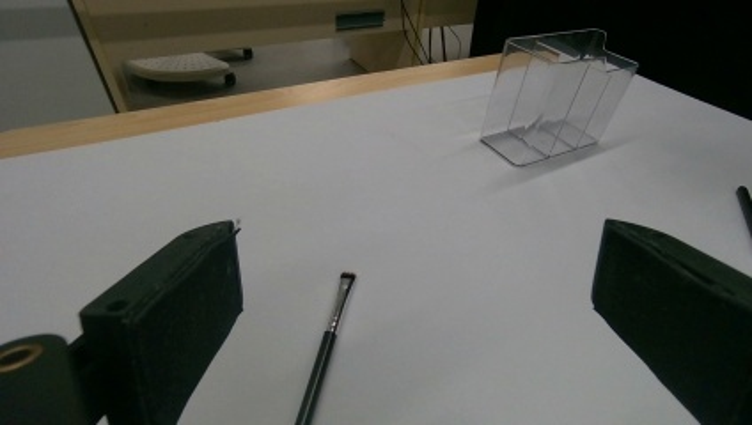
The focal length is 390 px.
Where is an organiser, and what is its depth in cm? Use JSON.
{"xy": [563, 78], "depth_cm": 31.2}
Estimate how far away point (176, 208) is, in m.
0.292
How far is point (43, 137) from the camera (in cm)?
38.2
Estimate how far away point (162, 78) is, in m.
1.659
